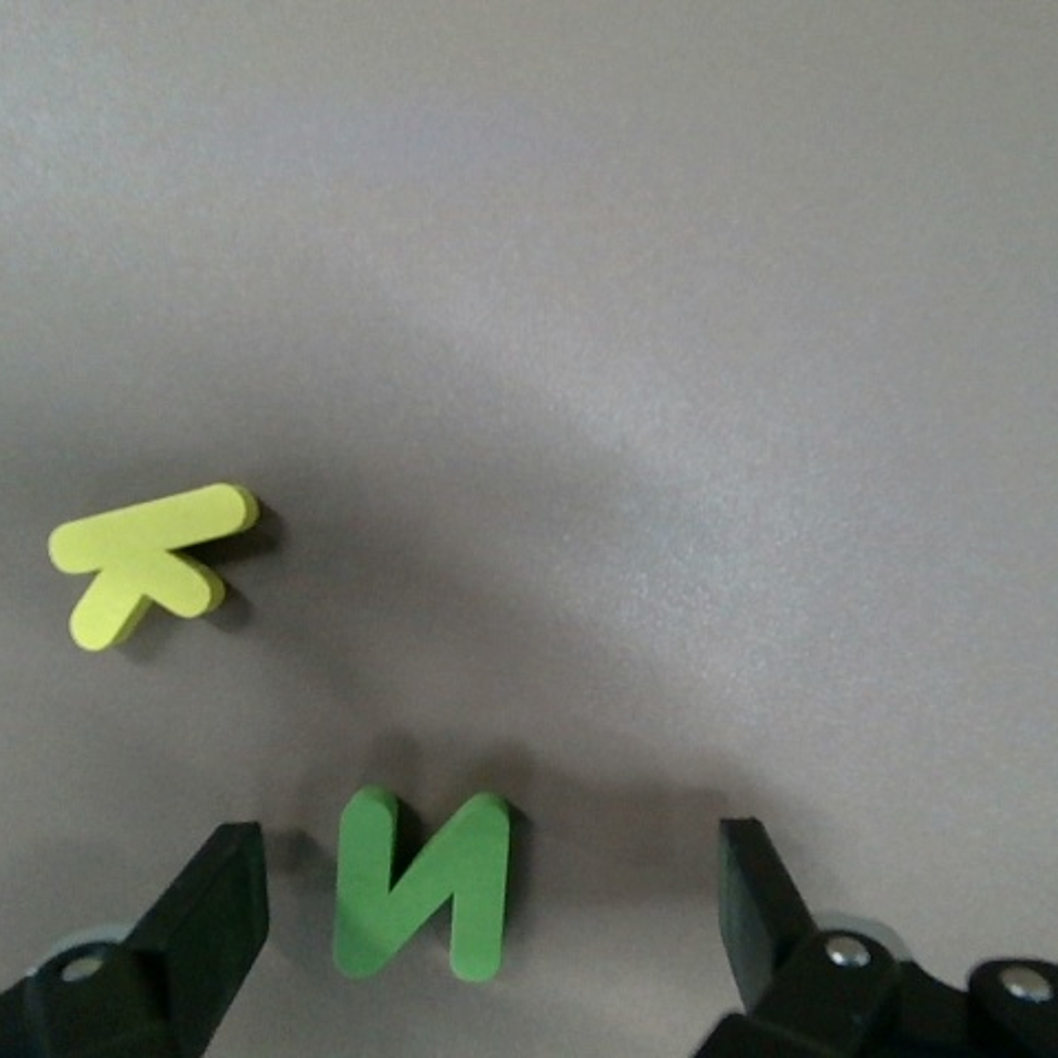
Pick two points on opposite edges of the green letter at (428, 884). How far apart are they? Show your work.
True size ~ 2.9 cm
Opposite edges: (337, 880), (506, 889)
Size in the image = sqrt((506 - 337)**2 + (889 - 880)**2) = 169 px
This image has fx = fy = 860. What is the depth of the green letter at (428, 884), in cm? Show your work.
Distance = focal length * true size / size in the image = 860 * 2.9 / 169 = 14.8 cm
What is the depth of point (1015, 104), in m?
0.16
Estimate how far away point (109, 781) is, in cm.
14.9
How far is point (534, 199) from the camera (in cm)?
15.1
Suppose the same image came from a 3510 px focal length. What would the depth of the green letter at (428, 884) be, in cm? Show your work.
Distance = focal length * true size / size in the image = 3510 * 2.9 / 169 = 60.2 cm
